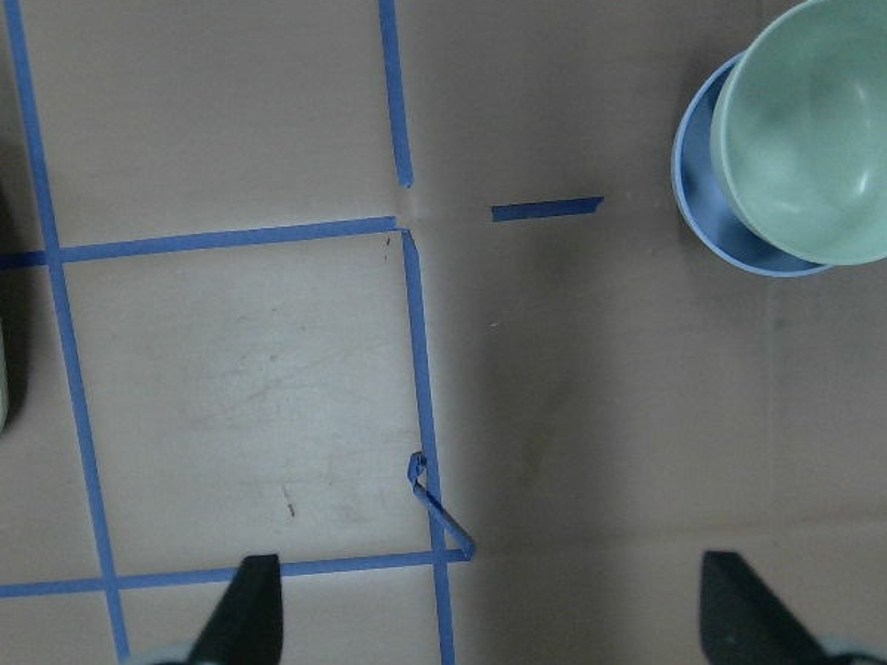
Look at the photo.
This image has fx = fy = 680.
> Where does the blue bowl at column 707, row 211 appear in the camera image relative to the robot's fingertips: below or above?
Above
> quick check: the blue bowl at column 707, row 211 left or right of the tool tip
Right
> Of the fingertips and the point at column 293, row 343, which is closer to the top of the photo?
The point at column 293, row 343
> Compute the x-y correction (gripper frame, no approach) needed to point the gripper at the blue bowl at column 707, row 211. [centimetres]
Right by 14 cm, up by 9 cm
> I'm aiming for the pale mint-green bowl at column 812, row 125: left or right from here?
Right
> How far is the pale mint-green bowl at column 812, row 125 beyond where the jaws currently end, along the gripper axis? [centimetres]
28 cm
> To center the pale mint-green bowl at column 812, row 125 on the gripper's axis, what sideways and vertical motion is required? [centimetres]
Right by 22 cm, up by 15 cm
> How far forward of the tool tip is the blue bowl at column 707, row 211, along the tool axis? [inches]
10 in
